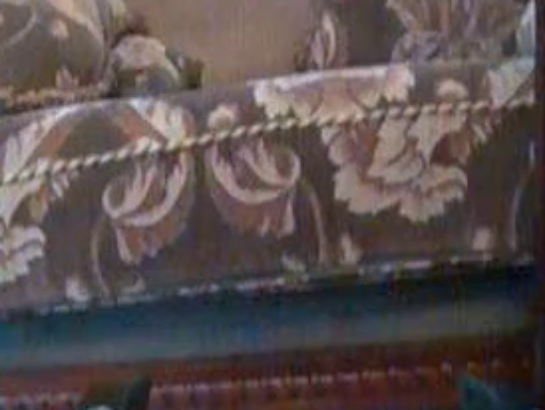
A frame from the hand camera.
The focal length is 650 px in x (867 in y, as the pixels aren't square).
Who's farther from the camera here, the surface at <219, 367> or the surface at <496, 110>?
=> The surface at <219, 367>, it's more distant.
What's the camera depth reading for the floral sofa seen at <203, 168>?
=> Depth: 35.9 inches.
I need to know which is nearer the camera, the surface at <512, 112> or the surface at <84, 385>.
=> The surface at <512, 112> sits closer.
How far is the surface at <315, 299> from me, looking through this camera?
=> Roughly 39.8 inches.
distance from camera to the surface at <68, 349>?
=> 40.8 inches, roughly.
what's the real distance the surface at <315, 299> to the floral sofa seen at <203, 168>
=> Roughly 9.5 inches.
